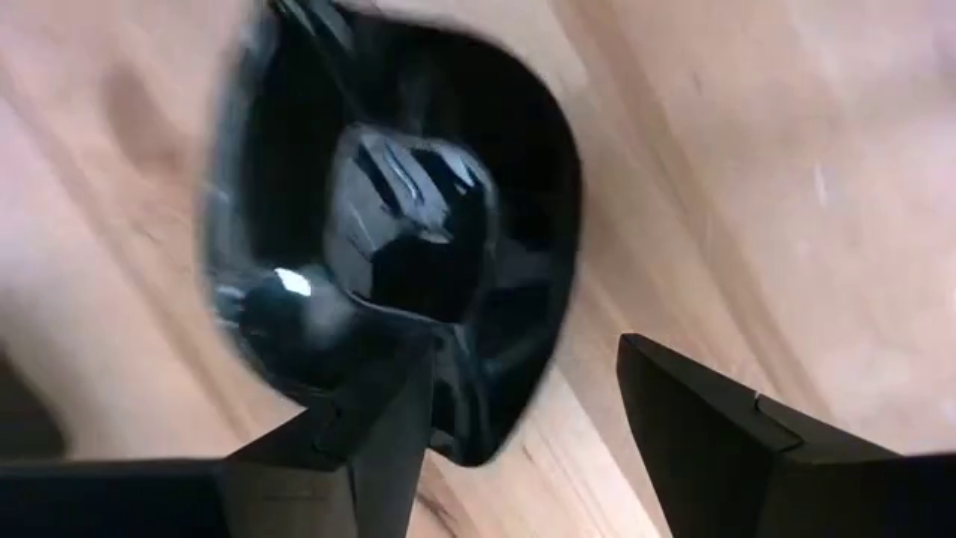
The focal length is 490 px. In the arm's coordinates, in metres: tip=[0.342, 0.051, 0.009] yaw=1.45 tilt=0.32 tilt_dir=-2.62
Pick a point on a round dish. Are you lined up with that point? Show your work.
Round dish: pixel (396, 241)
Spot straight below the gripper: (537, 342)
Gap right in the picture ≈ -0.035 m
Gap up in the picture ≈ 0.024 m
Picture right, in the arm's axes = (cos(yaw), sin(yaw)) = (cos(1.45), sin(1.45)) = (0.121, 0.993)
Picture up, in the arm's axes = (-sin(yaw), cos(yaw)) = (-0.993, 0.121)
Move = gap right × picture right + gap up × picture up = -0.035 × (0.121, 0.993) + 0.024 × (-0.993, 0.121) = (-0.028, -0.032) m
Goal = tip + move = (0.342, 0.051) + (-0.028, -0.032) = (0.314, 0.019) m
Distance to move = √((-0.028)² + (-0.032)²) = 0.043 m
Lined up (within 0.02 m)? 0.043 ≥ 0.02, so no
